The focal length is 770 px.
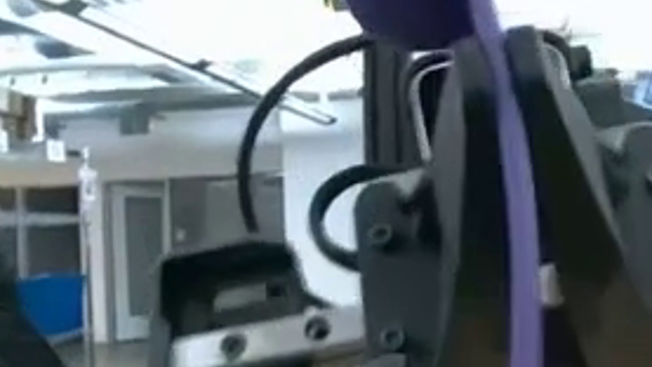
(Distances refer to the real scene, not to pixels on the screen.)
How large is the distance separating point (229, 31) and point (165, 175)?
92.0 centimetres

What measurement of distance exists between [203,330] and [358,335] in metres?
0.047

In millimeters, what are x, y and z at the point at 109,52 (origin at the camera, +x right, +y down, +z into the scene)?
(-1194, -725, 4666)

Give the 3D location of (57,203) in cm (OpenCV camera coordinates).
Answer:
(-137.9, 11.8, 429.2)

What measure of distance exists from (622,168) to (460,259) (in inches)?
2.23

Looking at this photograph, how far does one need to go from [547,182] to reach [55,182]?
14.497ft

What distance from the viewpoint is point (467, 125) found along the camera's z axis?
0.112 metres

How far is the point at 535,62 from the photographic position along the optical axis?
11.8 cm

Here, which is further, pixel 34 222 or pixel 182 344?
pixel 34 222

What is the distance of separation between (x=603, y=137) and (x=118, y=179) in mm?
4724

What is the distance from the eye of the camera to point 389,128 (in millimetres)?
636

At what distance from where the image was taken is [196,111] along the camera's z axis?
4840 mm

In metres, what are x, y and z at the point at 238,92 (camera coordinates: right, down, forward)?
(-0.500, -0.536, 4.831)

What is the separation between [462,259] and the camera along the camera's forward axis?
0.122 metres

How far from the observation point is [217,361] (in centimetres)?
18.3

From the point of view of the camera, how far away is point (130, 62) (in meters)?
4.735

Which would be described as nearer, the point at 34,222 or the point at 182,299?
the point at 182,299

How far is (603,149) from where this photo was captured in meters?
0.159

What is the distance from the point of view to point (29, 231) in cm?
407.4
